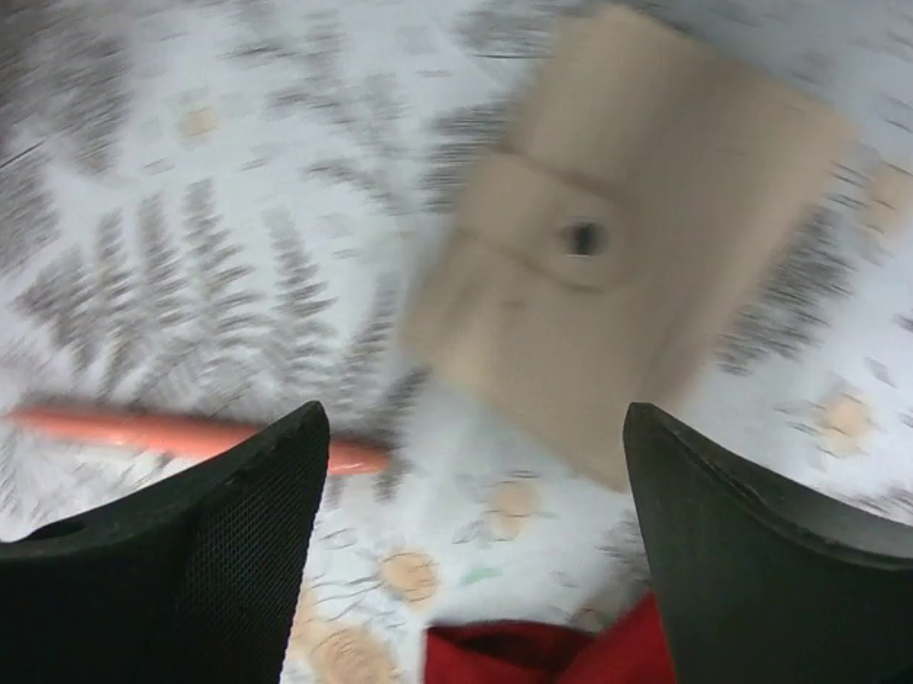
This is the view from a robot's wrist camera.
[request] Which side edge of the image is the tan snap wallet close to, left or right?
[reply] right
[request] Should a rope on the tan snap wallet be pulled leftwards to centre it in the frame?
[reply] yes
